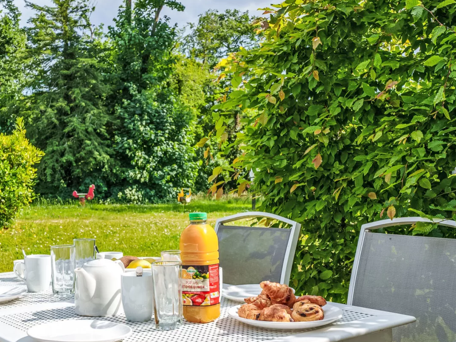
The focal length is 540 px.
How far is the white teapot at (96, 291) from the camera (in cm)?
162.6
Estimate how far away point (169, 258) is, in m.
1.552
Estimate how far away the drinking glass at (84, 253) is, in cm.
189.6
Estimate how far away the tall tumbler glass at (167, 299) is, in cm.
149.1
